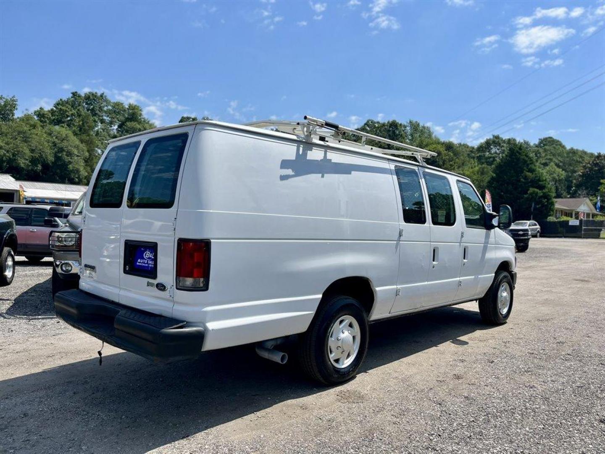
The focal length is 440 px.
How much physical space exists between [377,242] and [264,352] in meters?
1.64

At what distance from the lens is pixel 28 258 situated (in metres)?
13.9

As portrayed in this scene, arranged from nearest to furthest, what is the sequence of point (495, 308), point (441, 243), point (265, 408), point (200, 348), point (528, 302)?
point (200, 348), point (265, 408), point (441, 243), point (495, 308), point (528, 302)

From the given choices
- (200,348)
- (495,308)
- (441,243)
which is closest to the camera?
(200,348)

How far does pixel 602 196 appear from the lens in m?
78.8

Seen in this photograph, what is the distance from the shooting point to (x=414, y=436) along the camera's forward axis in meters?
3.40

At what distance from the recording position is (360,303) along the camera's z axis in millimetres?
4715

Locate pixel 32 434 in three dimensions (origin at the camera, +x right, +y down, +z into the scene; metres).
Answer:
(-2.07, 1.59, 3.37)

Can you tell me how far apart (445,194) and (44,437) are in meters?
5.04

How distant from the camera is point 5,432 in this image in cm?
340

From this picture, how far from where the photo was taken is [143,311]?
12.0 ft

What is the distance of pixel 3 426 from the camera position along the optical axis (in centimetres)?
349

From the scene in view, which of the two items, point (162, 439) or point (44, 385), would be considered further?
point (44, 385)

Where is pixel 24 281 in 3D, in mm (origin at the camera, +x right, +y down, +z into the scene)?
(-6172, 1199, 9766)

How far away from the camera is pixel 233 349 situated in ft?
15.5

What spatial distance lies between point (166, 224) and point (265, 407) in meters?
1.83

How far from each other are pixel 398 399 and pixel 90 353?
368 centimetres

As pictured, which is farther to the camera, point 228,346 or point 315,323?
point 315,323

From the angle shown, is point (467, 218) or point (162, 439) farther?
point (467, 218)

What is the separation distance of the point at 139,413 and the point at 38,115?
89.8m

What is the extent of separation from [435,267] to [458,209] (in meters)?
1.03

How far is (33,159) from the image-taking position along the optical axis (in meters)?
53.5

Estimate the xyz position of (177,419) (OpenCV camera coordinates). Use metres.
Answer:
(-1.04, 1.59, 3.65)
